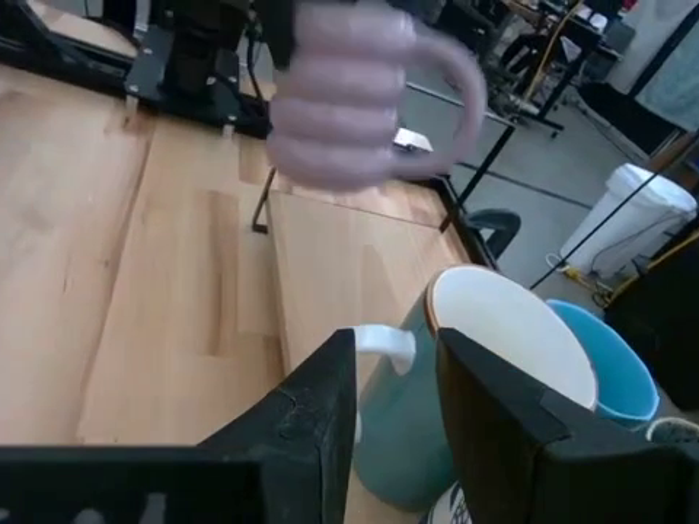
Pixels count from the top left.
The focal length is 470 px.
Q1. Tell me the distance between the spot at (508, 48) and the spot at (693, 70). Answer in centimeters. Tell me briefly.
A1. Estimated: 222 centimeters.

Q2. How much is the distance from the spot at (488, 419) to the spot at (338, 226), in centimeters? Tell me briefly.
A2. It's about 38 centimeters.

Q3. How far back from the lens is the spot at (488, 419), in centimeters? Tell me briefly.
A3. 8 centimeters.

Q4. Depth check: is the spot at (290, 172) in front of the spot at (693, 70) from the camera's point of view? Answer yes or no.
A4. yes

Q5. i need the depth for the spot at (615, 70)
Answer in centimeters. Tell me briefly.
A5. About 528 centimeters from the camera.

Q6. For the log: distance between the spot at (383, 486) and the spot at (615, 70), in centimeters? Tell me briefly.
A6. Roughly 630 centimeters in a straight line.

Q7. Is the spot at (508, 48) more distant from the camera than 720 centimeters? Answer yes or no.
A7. no

